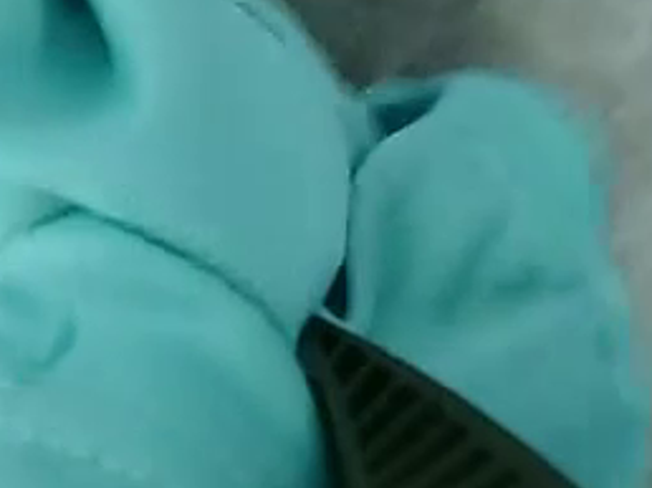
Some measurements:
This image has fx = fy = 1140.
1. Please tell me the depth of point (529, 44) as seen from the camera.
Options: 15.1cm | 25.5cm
25.5cm
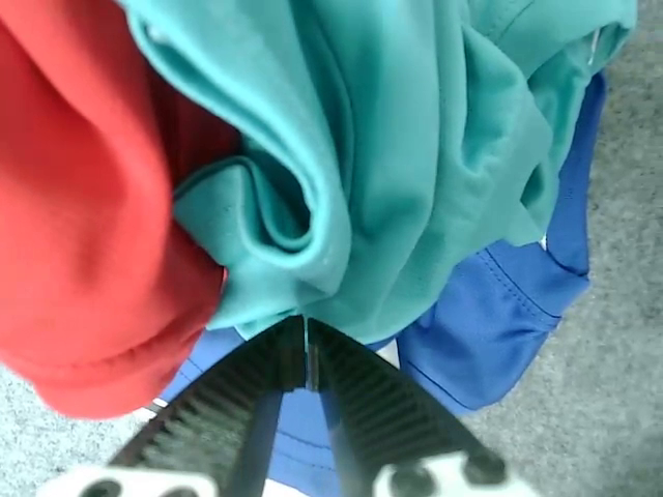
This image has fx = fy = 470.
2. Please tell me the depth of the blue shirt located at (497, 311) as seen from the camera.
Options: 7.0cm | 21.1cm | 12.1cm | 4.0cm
21.1cm
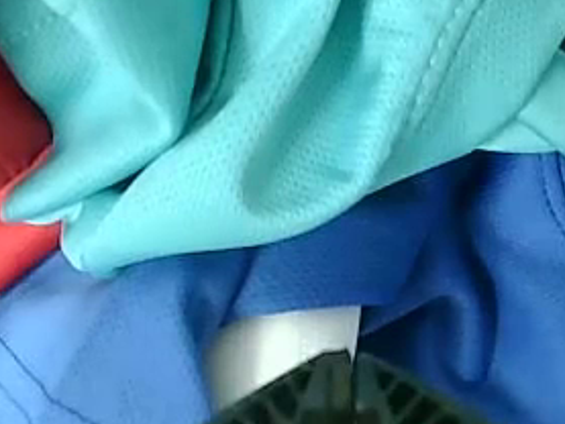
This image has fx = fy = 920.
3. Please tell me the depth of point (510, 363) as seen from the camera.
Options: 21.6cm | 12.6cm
21.6cm
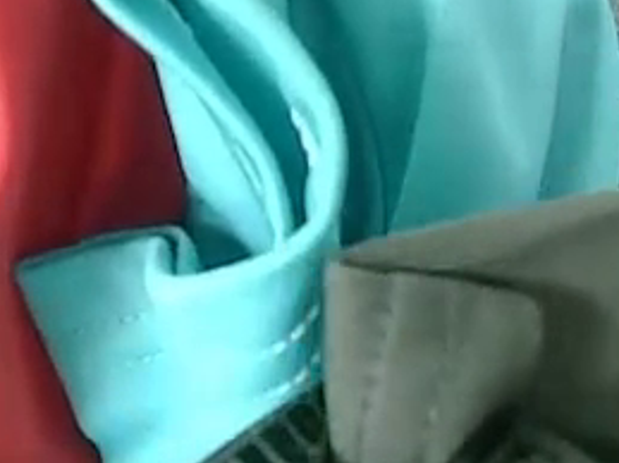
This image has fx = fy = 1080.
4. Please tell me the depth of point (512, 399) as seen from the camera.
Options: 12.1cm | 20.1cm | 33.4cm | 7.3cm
12.1cm
